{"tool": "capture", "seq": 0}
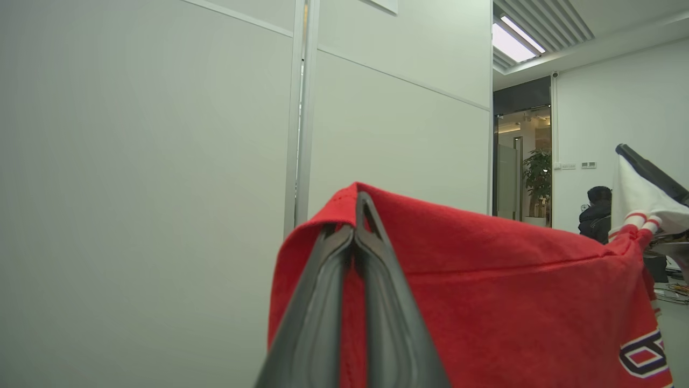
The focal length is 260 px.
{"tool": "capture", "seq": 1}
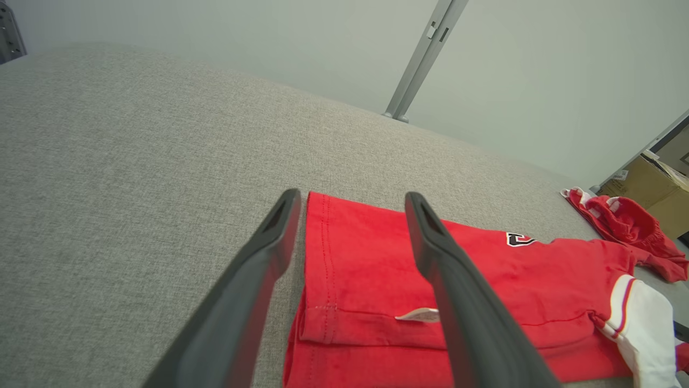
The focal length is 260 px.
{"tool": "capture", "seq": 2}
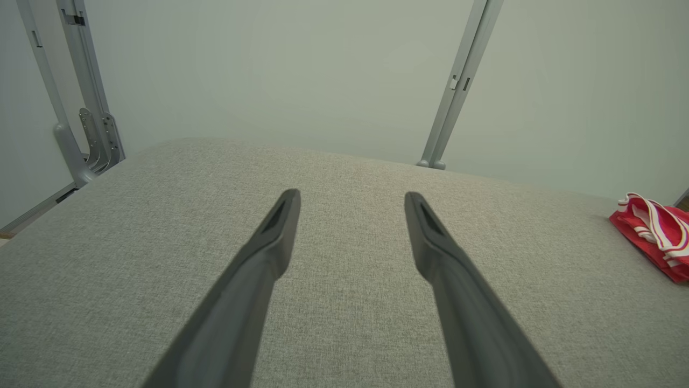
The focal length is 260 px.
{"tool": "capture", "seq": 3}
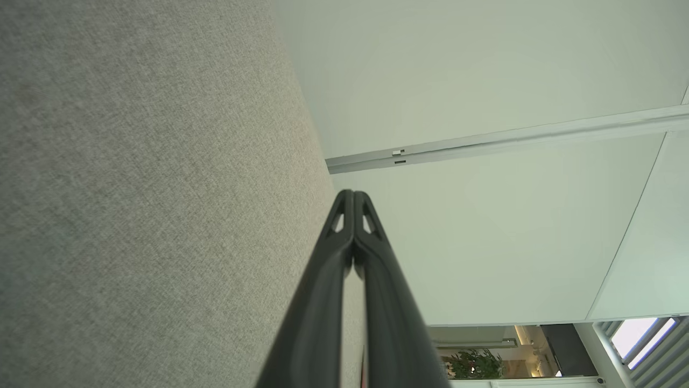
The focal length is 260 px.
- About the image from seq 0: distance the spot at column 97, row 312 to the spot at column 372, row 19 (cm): 100
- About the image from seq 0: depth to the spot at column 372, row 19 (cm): 82
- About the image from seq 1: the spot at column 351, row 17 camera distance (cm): 56
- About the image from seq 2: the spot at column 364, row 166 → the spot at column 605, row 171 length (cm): 84
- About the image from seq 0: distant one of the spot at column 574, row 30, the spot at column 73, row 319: spot at column 574, row 30
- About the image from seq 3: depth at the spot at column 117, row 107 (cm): 12
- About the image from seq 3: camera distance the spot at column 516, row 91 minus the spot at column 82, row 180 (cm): 46
